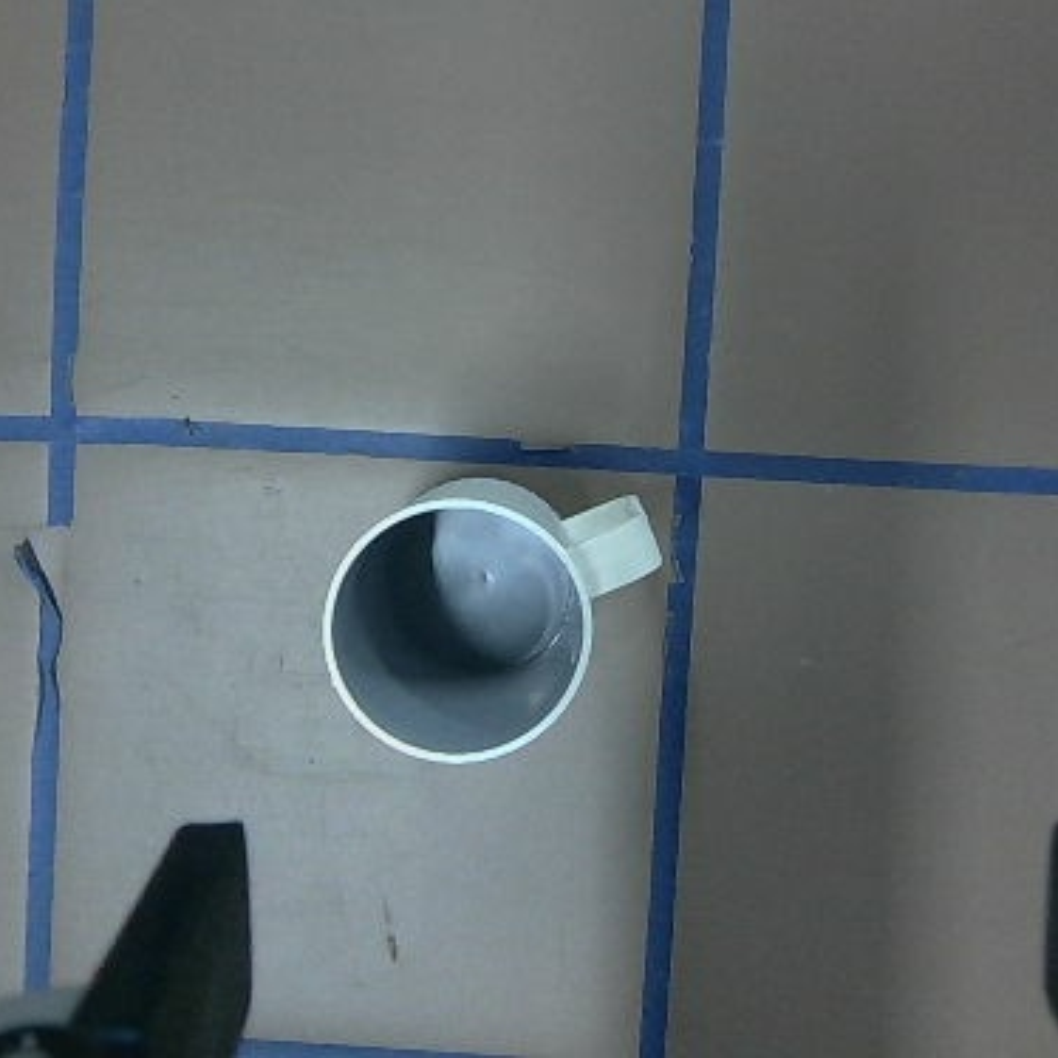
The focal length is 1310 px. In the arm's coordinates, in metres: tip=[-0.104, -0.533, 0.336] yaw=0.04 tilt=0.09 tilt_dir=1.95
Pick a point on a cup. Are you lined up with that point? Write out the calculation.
Cup: at (456, 620)
Spot straight below the gripper: (599, 537)
Gap right in the picture ≈ -0.054 m
Gap up in the picture ≈ -0.042 m
Picture right, in the arm's axes = (cos(yaw), sin(yaw)) = (cos(0.04), sin(0.04)) = (0.999, 0.040)
Picture up, in the arm's axes = (-sin(yaw), cos(yaw)) = (-0.040, 0.999)
Move = gap right × picture right + gap up × picture up = -0.054 × (0.999, 0.040) + (-0.042) × (-0.040, 0.999) = (-0.052, -0.044) m
New position = tip + move = (-0.104, -0.533) + (-0.052, -0.044) = (-0.156, -0.577) m
Length of the move = √((-0.052)² + (-0.044)²) = 0.068 m
Lined up (within 0.02 m)? 0.068 ≥ 0.02, so no
